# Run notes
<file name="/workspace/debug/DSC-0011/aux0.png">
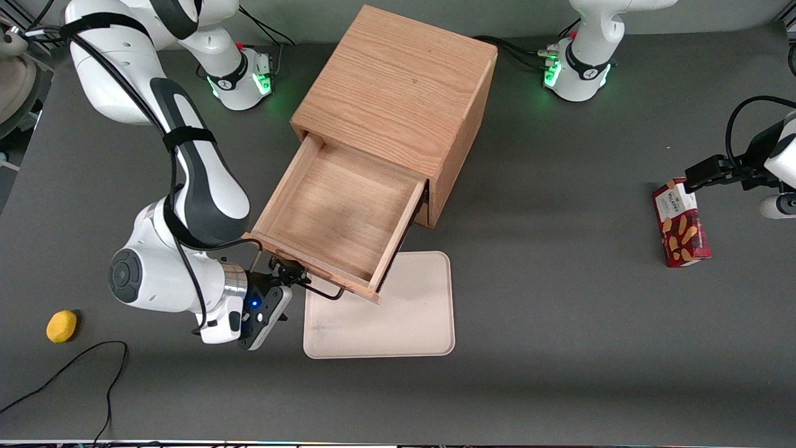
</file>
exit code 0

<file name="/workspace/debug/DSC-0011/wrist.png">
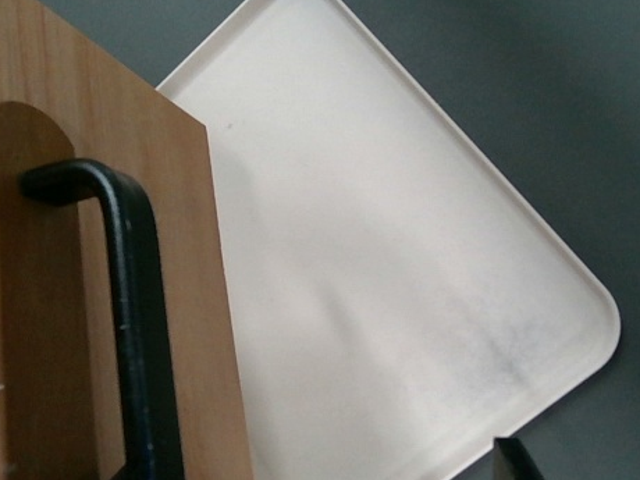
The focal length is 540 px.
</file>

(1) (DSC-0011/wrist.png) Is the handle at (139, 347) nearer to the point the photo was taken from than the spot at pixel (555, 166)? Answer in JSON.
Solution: {"estimate": true}
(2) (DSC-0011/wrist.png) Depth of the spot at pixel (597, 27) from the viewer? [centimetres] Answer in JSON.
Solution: {"estimate_cm": 35.2}
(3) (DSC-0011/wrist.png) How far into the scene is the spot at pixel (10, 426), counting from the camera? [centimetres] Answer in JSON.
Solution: {"estimate_cm": 13.1}
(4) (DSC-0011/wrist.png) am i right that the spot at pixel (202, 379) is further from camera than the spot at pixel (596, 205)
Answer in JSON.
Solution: {"estimate": false}
